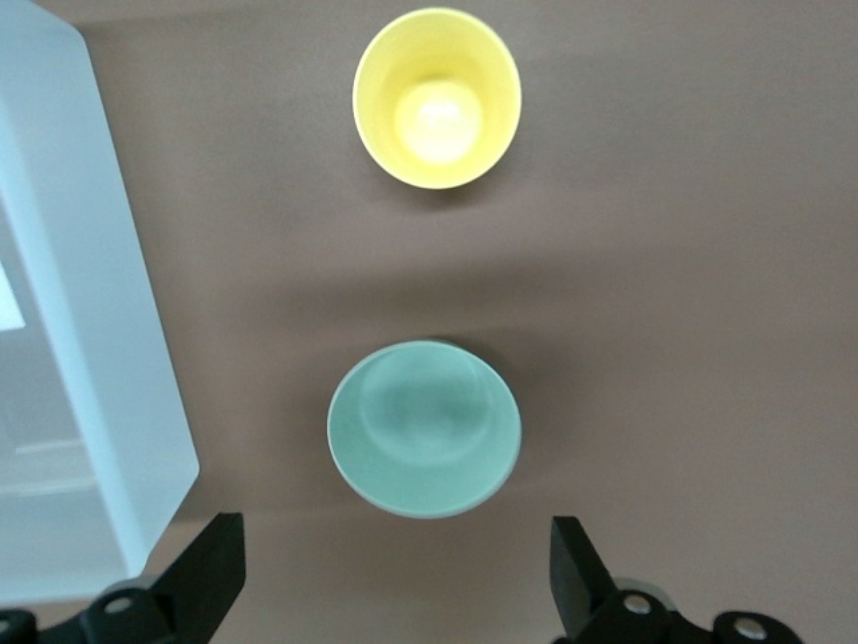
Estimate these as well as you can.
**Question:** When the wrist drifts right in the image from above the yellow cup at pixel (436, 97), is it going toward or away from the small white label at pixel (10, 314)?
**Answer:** Away from.

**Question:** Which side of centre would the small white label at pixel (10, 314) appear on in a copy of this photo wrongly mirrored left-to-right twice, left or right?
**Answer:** Left.

